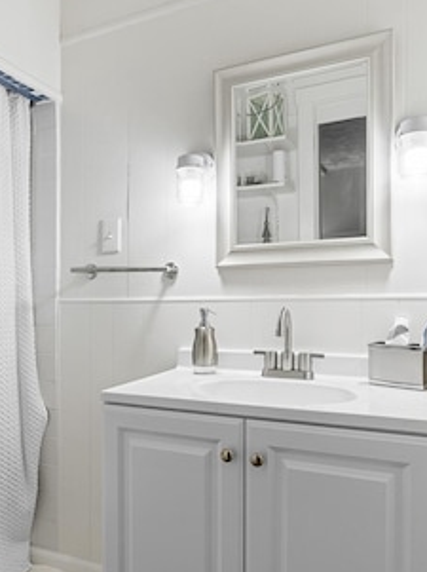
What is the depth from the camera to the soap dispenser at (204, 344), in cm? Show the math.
Edge pixels: (204, 306), (204, 373)
True span parallel to the image plane ≈ 21.4 cm
Span in the image = 373 - 306 = 67 px
Focal length ≈ 500 px
Distance from the camera = focal length × true span / span in the image = 500 × 21.4 / 67 = 159.7 cm
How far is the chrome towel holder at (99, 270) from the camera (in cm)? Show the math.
Edge pixels: (70, 270), (179, 270)
True span parallel to the image plane ≈ 39.8 cm
Span in the image = 179 - 70 = 109 px
Distance from the camera = focal length × true span / span in the image = 500 × 39.8 / 109 = 182.6 cm
